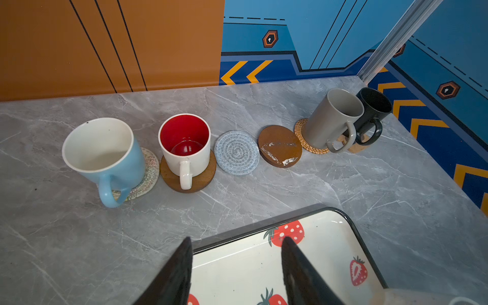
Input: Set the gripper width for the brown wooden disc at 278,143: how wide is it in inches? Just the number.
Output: 4.2
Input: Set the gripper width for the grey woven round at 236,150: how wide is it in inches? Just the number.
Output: 4.0
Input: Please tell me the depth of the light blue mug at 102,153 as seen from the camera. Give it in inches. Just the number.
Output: 11.2
